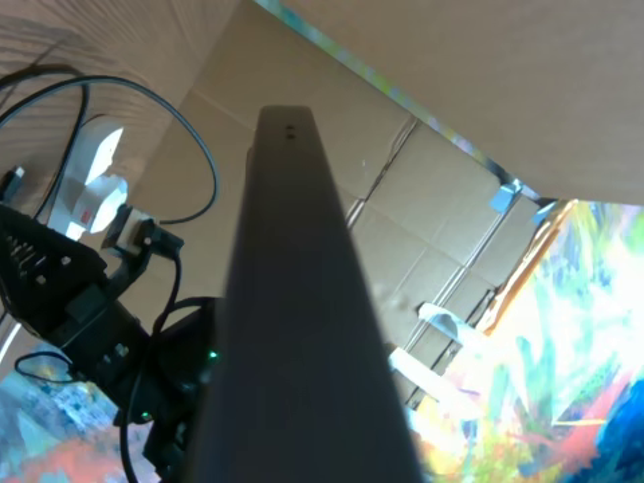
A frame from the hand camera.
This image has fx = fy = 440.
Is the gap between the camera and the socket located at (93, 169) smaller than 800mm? yep
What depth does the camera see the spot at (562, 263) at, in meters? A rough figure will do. approx. 1.14m
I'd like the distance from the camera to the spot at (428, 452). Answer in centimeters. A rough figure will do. approx. 120cm
